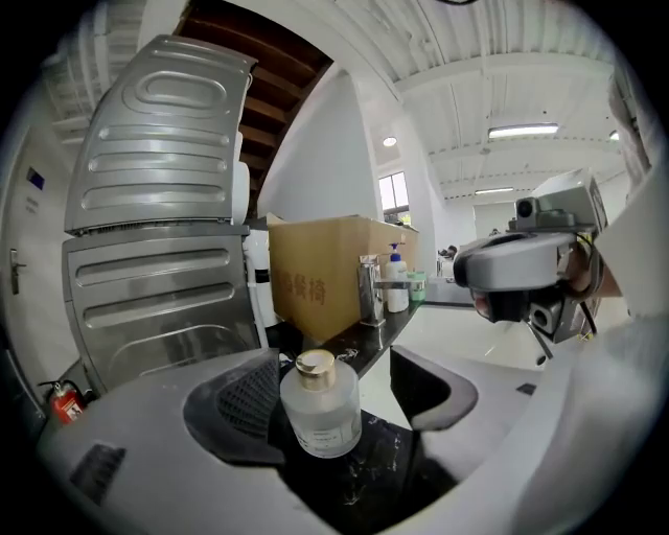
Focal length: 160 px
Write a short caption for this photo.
Gripper at a bottle beside a sink
How far into the scene is the surface at [294, 270], counting from the camera?
About 596 millimetres.
From the camera, how far is the surface at [444, 188]?
Around 4401 millimetres.
What's the distance to the brown cardboard box at [320, 277] from the camera position?
The depth is 503 millimetres.
Estimate depth: the chrome tap at [369, 291].
Somewhere near 356 millimetres.
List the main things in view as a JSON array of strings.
["glass bottle", "cardboard box", "faucet", "pump bottle", "sink", "fire extinguisher", "door", "ceiling lights", "gripper"]
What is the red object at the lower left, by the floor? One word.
Extinguisher
